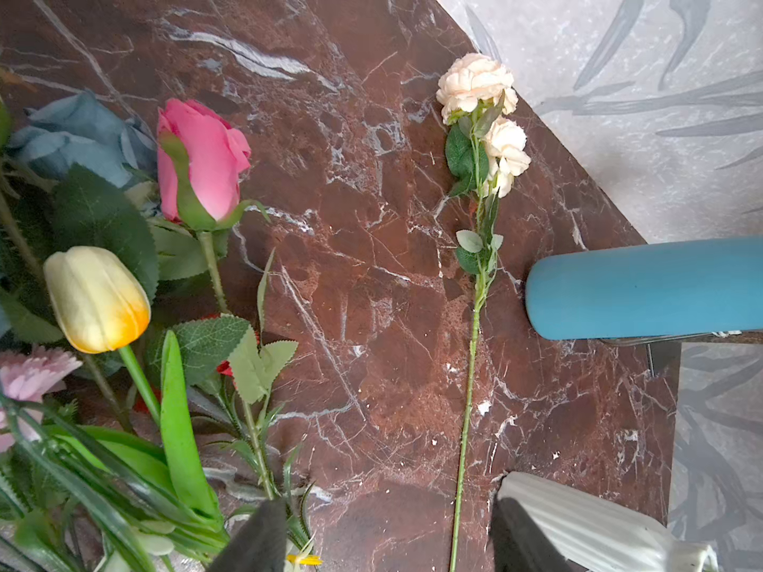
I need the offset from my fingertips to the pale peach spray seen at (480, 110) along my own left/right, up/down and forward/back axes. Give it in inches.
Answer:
Right by 3.5 inches, up by 3.9 inches and forward by 12.9 inches.
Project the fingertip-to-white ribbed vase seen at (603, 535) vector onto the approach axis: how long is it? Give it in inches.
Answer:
About 5.3 inches.
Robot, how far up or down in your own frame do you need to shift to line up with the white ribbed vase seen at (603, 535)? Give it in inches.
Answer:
Down by 8.5 inches.
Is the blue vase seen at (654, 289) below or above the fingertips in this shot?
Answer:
Above.
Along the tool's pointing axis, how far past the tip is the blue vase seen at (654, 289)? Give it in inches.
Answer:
About 9.6 inches.
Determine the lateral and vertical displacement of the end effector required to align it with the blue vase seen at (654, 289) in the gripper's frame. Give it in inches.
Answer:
Right by 9.8 inches and down by 1.6 inches.
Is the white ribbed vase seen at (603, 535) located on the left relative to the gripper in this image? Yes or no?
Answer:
No.
